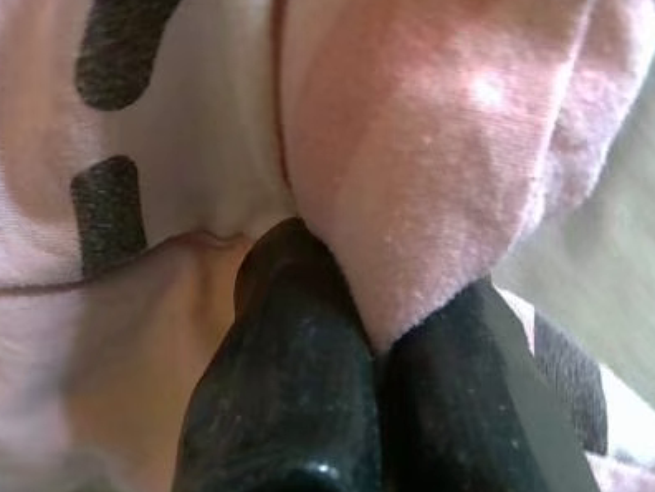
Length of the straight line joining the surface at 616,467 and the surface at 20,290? Approximately 8.5 centimeters.
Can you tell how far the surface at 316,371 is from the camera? That's 5.7 centimeters.
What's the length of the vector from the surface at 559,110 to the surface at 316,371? Best guess: 3.3 centimeters.
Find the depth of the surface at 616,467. 9.3 centimeters.
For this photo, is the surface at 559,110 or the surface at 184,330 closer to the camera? the surface at 559,110
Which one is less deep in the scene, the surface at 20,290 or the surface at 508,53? The surface at 508,53, it seems.
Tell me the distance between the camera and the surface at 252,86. It's about 7.4 centimeters away.
